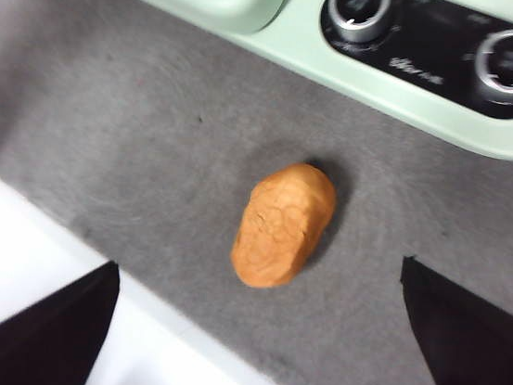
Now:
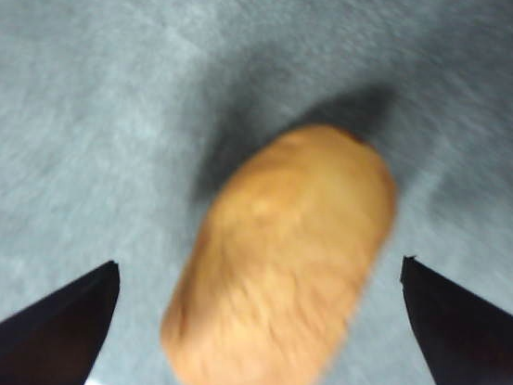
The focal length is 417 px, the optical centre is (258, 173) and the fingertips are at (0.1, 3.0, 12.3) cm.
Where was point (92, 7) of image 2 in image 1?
[215, 131]
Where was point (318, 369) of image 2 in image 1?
[293, 254]
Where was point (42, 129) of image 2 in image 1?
[190, 181]
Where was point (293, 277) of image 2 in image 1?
[281, 211]
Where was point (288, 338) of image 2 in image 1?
[280, 240]
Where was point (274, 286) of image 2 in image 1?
[274, 216]
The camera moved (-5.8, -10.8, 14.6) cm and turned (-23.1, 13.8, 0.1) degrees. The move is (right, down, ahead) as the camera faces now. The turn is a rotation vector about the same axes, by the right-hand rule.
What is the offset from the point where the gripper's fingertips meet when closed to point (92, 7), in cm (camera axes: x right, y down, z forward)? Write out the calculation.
Same point in image 1: (215, 131)
Lens distortion: small
Without the rotation = (215, 131) rotated by (23.1, -13.8, -0.1) degrees = (93, -66)
Parallax in y = -66 - 7 = -73 px
Pixels from centre = -66 - 173 = -239 px
Depth = (focal length * move down - pixels from centre * move ahead) / parallax = (417 * (-10.8) - (-239) * 14.6) / (-73) = (-4503.6 - (-3489.4)) / (-73) = -1014.2 / (-73) = 13.9 cm
Right of the camera = (x - centre x) * depth / focal length = (92 - 258) * 13.9 / 417 = -5.5 cm
Down from the camera = (y - centre y) * depth / focal length = (7 - 173) * 13.9 / 417 = -5.5 cm
Offset = (right, down, depth) - fingertips = (-5.5, -5.5, 13.9) - (0.1, 3.0, 12.3) = (-5.6, -8.5, 1.6) cm
Between the fingers? no
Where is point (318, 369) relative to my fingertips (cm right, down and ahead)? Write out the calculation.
Same point in image 1: (293, 254)
Lens distortion: small
Without the rotation = (293, 254) rotated by (23.1, -13.8, -0.1) degrees = (190, 83)
Parallax in y = 83 - 369 = -286 px
Pixels from centre = 83 - 173 = -90 px
Depth = (focal length * move down - pixels from centre * move ahead) / parallax = (417 * (-10.8) - (-90) * 14.6) / (-286) = (-4503.6 - (-1314)) / (-286) = -3189.6 / (-286) = 11.2 cm
Right of the camera = (x - centre x) * depth / focal length = (318 - 258) * 11.2 / 417 = 1.6 cm
Down from the camera = (y - centre y) * depth / focal length = (369 - 173) * 11.2 / 417 = 5.3 cm
Offset = (right, down, depth) - fingertips = (1.6, 5.3, 11.2) - (0.1, 3.0, 12.3) = (1.5, 2.3, -1.1) cm
Between the fingers? maybe
